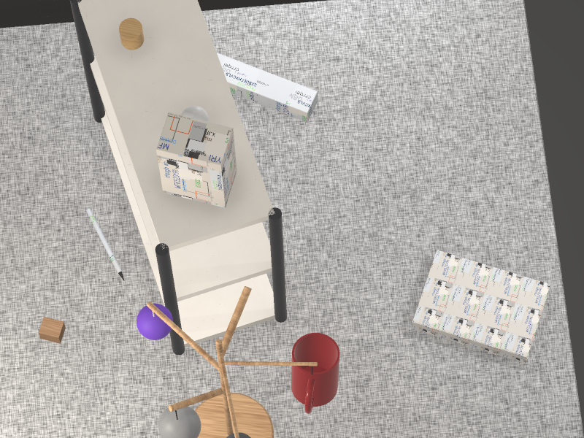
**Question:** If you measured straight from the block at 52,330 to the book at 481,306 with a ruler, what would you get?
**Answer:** 2.3 feet

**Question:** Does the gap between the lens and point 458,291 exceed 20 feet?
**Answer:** no

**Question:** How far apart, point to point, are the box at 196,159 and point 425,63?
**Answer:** 2.7 feet

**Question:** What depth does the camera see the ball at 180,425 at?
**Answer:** 13.0 feet

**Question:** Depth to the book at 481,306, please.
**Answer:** 13.8 feet

